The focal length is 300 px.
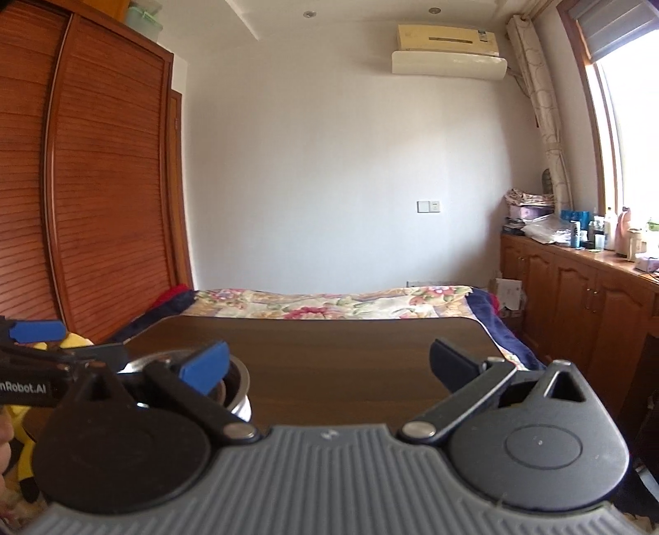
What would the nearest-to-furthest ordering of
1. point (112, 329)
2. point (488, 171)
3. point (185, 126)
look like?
point (112, 329) → point (488, 171) → point (185, 126)

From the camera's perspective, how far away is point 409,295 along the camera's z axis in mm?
1478

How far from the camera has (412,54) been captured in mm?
1653

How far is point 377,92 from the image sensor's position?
199.5 cm

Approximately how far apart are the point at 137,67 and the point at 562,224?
247.8 centimetres

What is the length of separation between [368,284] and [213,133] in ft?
5.846

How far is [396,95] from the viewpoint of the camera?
1979 mm

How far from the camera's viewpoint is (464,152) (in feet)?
6.575

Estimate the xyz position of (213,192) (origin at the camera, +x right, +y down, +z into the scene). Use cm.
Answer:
(-99.2, -64.9, 232.8)

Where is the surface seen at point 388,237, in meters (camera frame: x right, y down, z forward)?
(0.408, -0.252, 2.222)

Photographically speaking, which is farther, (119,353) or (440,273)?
(440,273)

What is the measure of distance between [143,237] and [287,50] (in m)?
1.894

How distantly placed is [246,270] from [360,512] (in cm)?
250.0

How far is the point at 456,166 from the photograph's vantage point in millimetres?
2037

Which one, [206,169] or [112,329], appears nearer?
[112,329]

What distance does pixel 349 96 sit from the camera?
2.030 metres

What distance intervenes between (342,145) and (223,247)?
49.55 inches

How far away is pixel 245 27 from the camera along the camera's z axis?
1788mm

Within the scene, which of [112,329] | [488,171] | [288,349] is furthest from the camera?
[488,171]

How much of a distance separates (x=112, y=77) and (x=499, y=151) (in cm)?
247.0

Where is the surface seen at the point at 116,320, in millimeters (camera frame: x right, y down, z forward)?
(-873, 200, 993)

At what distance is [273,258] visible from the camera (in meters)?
2.375

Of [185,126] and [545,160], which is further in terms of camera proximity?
[185,126]
